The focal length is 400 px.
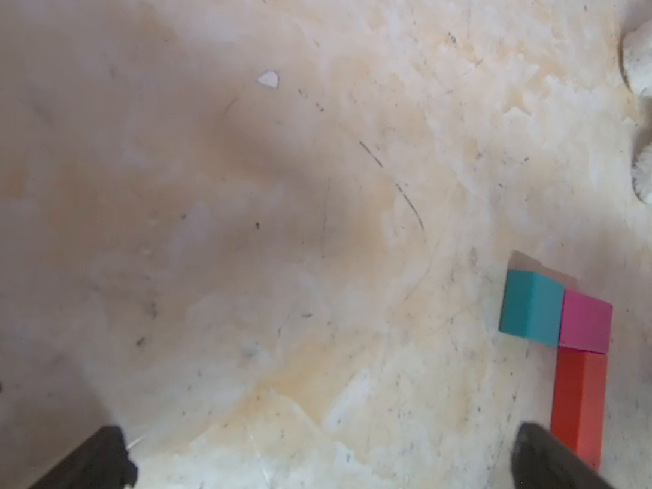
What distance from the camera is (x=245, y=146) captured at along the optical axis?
123 millimetres

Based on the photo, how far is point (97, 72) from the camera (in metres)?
0.099

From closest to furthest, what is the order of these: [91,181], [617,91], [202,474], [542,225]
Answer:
[91,181] < [202,474] < [542,225] < [617,91]

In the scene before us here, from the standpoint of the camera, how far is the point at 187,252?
114mm

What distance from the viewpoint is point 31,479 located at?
9.6 cm

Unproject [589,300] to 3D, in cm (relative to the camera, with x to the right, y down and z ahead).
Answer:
(14.4, 2.8, 22.8)

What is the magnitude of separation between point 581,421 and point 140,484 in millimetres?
223

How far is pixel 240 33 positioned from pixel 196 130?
33mm

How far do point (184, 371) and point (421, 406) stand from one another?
102 mm

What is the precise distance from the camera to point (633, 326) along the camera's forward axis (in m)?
0.303

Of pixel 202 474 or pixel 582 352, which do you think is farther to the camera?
pixel 582 352

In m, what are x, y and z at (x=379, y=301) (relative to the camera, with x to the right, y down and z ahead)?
(0.021, 0.020, 0.158)

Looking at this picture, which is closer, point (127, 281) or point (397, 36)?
point (127, 281)

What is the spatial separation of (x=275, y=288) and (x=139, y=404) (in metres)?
0.048

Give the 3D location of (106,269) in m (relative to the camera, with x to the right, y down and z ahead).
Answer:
(-0.057, 0.006, 0.103)

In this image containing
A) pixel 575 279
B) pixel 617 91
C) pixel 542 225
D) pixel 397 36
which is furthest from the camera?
pixel 617 91

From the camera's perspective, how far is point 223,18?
117 mm

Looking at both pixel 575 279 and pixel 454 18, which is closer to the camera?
pixel 454 18

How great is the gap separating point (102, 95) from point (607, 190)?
30.2 centimetres

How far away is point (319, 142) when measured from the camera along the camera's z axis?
0.139 meters

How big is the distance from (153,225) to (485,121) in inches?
6.28

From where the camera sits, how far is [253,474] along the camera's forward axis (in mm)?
130

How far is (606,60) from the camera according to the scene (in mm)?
271
